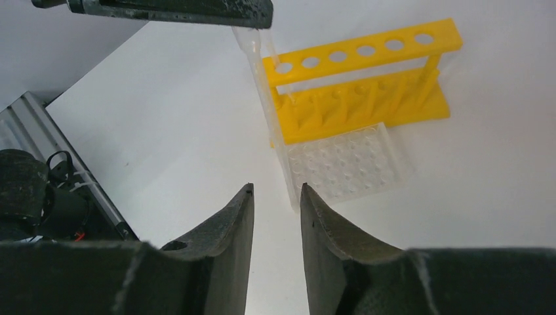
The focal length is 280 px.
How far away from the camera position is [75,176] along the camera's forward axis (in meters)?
0.43

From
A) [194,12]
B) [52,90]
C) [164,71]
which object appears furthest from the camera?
[52,90]

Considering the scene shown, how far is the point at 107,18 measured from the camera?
21.90 inches

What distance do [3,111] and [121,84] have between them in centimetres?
24.0

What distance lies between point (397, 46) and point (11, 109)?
2.192ft

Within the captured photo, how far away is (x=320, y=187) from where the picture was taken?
14.00 inches

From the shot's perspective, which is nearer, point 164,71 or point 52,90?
point 164,71

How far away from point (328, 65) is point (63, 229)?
0.39 m

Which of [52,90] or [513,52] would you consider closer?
[513,52]

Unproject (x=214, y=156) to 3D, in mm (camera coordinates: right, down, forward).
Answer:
(-95, -2, 405)

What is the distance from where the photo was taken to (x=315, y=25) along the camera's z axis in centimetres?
46.7

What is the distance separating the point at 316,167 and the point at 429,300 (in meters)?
0.34

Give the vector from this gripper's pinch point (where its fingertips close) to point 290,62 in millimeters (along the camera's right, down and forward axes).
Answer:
(13, -130, 184)

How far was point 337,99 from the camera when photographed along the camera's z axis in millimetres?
390

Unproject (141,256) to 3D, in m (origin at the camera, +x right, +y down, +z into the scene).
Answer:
(-0.016, 0.012, 0.033)

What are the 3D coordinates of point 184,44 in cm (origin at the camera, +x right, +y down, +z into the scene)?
(-17.3, -20.5, 50.8)

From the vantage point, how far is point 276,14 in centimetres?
49.4

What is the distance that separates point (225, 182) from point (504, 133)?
35.7 centimetres

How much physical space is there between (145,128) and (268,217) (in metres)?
0.25

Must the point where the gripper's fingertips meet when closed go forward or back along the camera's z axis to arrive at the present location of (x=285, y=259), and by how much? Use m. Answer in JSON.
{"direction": "forward", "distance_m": 0.182}

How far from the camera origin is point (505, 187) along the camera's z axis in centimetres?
31.8

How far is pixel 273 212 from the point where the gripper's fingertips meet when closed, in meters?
0.21

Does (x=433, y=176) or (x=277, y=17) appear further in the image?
(x=277, y=17)

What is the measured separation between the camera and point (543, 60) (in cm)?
36.9

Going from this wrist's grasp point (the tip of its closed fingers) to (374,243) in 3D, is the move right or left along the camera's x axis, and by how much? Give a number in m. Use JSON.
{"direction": "right", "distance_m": 0.027}

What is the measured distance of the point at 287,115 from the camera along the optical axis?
39.3 centimetres

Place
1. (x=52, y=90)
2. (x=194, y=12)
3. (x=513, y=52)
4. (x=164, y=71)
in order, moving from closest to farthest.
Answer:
1. (x=194, y=12)
2. (x=513, y=52)
3. (x=164, y=71)
4. (x=52, y=90)
